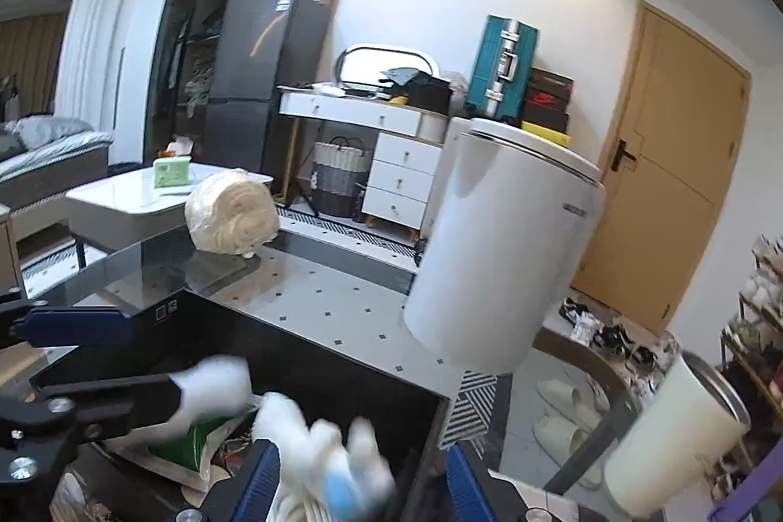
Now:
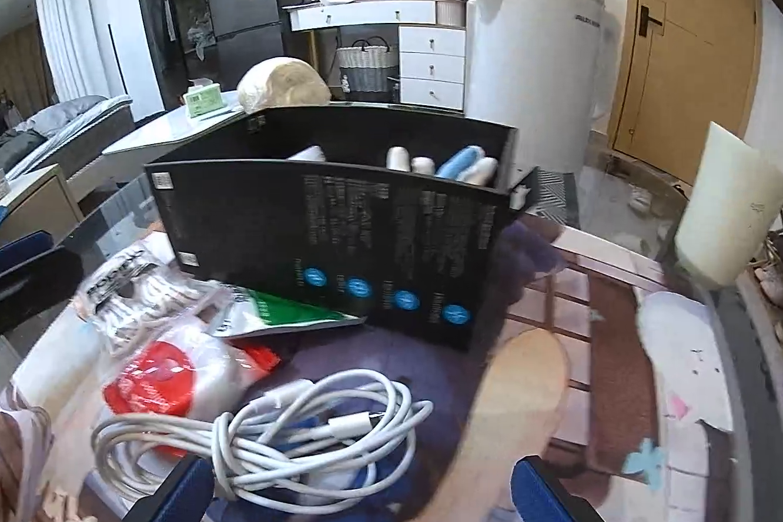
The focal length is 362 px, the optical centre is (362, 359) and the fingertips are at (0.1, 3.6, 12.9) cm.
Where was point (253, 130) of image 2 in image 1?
[160, 320]
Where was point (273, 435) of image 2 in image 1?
out of view
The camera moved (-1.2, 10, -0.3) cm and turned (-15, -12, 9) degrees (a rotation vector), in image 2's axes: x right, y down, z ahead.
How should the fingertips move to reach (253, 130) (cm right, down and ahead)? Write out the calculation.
Same point in image 1: (160, 320)
Lens distortion: too large to triangulate
Depth ≈ 20.6 cm
Right of the camera ≈ -7.6 cm
Down from the camera ≈ -15.9 cm
Offset = (right, down, depth) − fingertips = (-7.6, -15.9, 20.6) − (0.1, 3.6, 12.9) = (-7.7, -19.5, 7.7) cm
If I closed now, would that point be between the fingertips? no
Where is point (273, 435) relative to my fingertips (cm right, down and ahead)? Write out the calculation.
Same point in image 1: out of view, so can't triangulate
Depth ≈ 12.2 cm
Right of the camera = (x − centre x) × depth ÷ focal length = (273 − 362) × 12.2 ÷ 362 = -3.0 cm
Down from the camera = (y − centre y) × depth ÷ focal length = (435 − 359) × 12.2 ÷ 362 = 2.6 cm
Offset = (right, down, depth) − fingertips = (-3.0, 2.6, 12.2) − (0.1, 3.6, 12.9) = (-3.1, -1.0, -0.7) cm
If I closed now, would that point be between the fingertips? maybe
